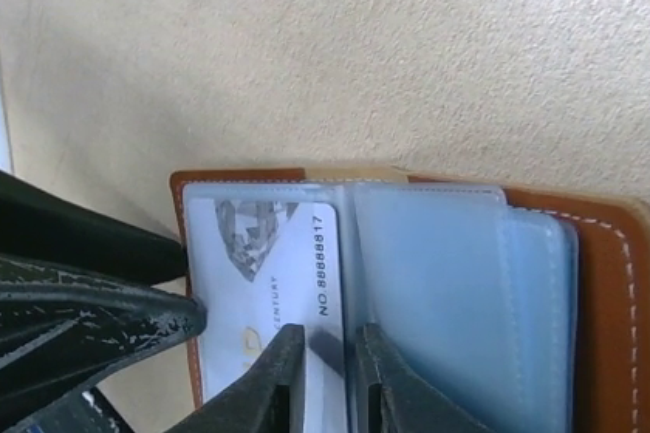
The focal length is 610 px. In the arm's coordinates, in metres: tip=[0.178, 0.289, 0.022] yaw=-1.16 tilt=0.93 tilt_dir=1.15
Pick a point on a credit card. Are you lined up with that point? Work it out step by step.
Credit card: at (263, 255)
Where the gripper would land if lowered straight down: (329, 335)
Offset right in the picture: about -0.022 m
Offset up in the picture: about 0.017 m
Picture right, in the arm's axes = (cos(yaw), sin(yaw)) = (cos(-1.16), sin(-1.16)) = (0.399, -0.917)
Picture up, in the arm's axes = (-sin(yaw), cos(yaw)) = (0.917, 0.399)
Move = offset right * picture right + offset up * picture up = -0.022 * (0.399, -0.917) + 0.017 * (0.917, 0.399) = (0.007, 0.027) m
Goal = tip + move = (0.178, 0.289) + (0.007, 0.027) = (0.185, 0.316) m
Distance to move = sqrt(0.007^2 + 0.027^2) = 0.028 m
Lined up (within 0.02 m)? 0.028 >= 0.02, so no
